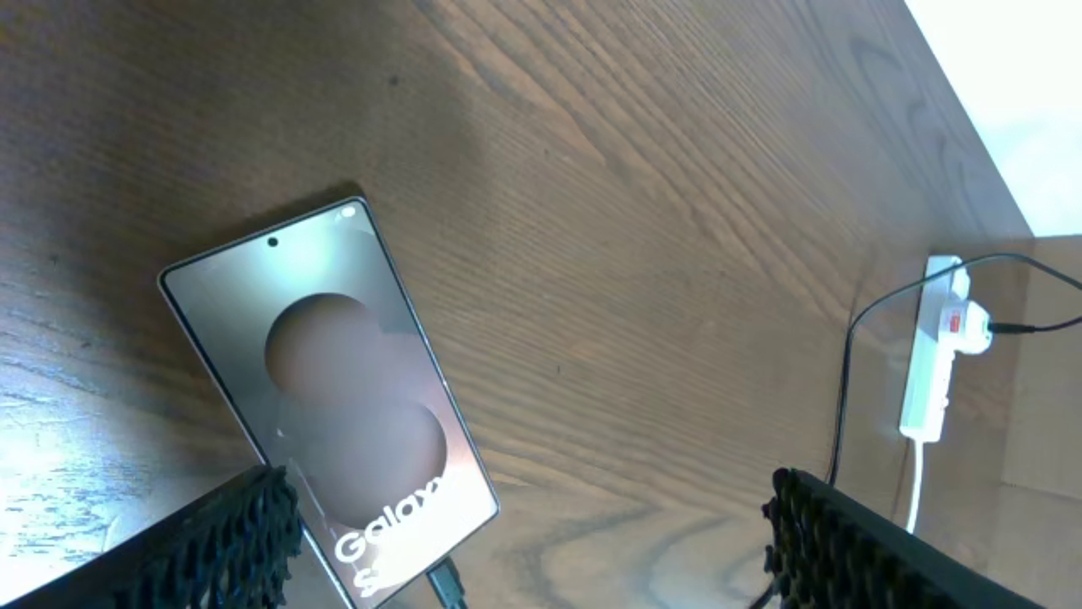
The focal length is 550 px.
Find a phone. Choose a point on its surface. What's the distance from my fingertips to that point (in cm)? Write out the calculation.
Where the fingertips would meet: pixel (540, 500), depth ≈ 9.5 cm
Phone: pixel (291, 305), depth ≈ 20.4 cm
Forward = object depth − fingertip depth = 20.4 − 9.5 = 10.9 cm
Right of the fingertips ≈ -9.4 cm
Down from the fingertips ≈ -3.4 cm
Straight-line distance = √(forward² + right² + down²) = √(10.9² + (-9.4)² + (-3.4)²) = 14.8 cm
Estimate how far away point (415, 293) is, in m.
0.245
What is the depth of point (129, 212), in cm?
18.1
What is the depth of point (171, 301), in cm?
18.4
